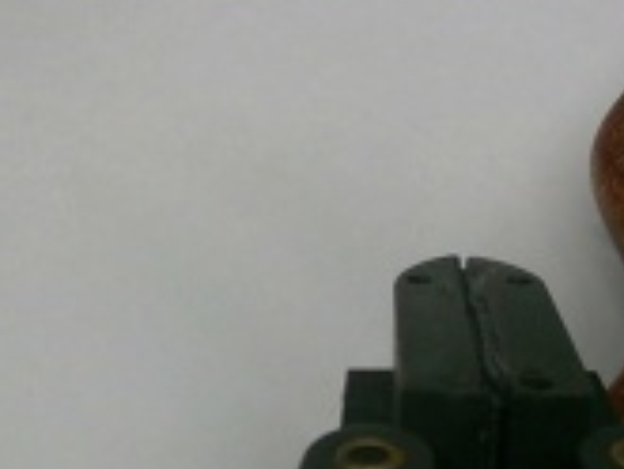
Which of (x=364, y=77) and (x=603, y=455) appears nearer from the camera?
(x=603, y=455)

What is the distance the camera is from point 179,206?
0.569 feet

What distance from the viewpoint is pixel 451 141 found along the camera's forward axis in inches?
6.84

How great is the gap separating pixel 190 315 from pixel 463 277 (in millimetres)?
71

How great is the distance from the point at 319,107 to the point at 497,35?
0.04m

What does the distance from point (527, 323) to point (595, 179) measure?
0.05m

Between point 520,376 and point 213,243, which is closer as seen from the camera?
point 520,376

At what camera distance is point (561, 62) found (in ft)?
0.60

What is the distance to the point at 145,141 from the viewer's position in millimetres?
185

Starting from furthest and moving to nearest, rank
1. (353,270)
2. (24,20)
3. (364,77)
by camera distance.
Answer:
1. (24,20)
2. (364,77)
3. (353,270)

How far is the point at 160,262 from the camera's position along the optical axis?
166 millimetres

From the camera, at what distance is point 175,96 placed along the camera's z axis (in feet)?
0.63

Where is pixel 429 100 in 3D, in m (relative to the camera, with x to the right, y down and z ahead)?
(0.026, -0.029, 0.181)

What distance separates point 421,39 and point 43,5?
9.6 cm

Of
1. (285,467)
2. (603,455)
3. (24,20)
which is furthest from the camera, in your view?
(24,20)

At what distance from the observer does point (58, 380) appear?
154mm

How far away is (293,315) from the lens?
0.15m

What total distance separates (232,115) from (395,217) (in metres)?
0.05

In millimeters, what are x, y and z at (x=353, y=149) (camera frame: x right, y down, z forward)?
(9, -18, 176)

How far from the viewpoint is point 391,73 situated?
187 millimetres

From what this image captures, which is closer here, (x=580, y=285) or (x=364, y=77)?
(x=580, y=285)

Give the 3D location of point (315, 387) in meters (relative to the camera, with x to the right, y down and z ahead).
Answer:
(0.001, 0.027, 0.146)

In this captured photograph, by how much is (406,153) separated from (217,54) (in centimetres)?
5.4
